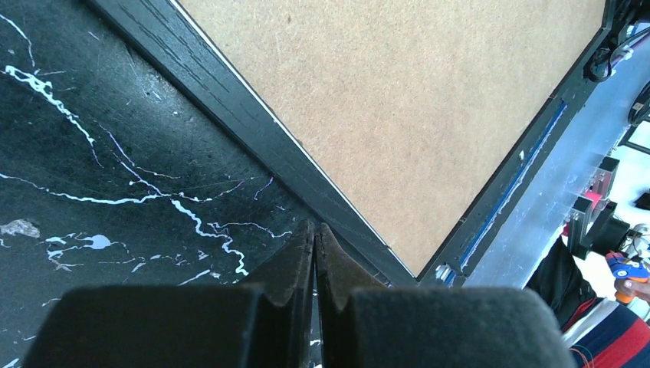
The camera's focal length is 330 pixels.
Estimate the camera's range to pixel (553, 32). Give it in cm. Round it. 26
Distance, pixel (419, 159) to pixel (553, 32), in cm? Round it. 17
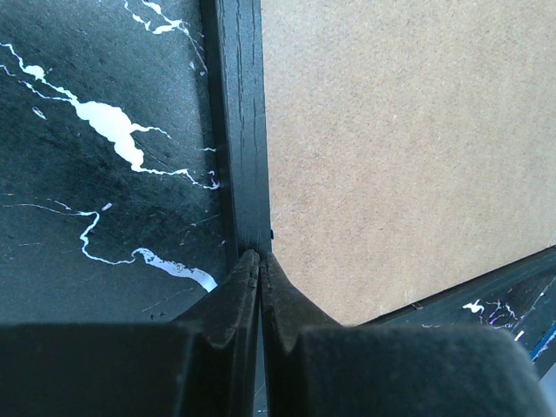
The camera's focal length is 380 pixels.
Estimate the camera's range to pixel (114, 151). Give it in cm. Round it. 13
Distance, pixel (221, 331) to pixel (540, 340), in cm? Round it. 40
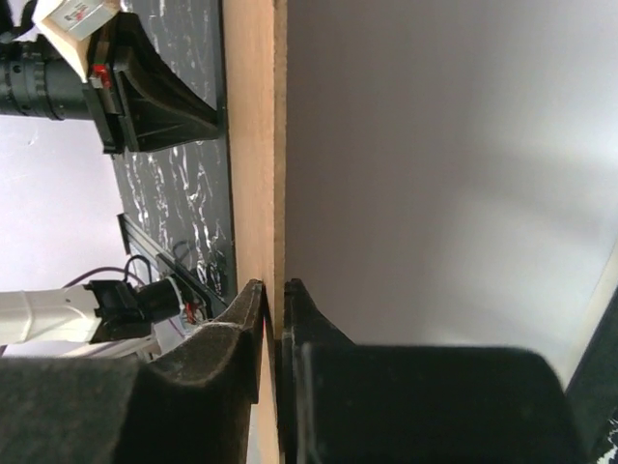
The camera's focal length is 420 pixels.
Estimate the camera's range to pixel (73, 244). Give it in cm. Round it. 83
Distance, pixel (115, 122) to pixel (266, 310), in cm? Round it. 28
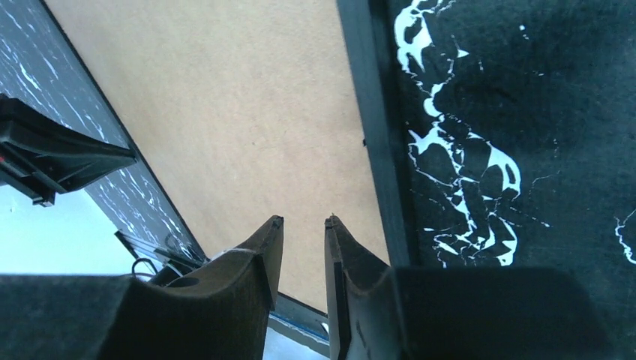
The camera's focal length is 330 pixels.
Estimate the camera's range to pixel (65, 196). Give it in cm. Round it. 75
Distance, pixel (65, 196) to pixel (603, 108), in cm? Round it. 94
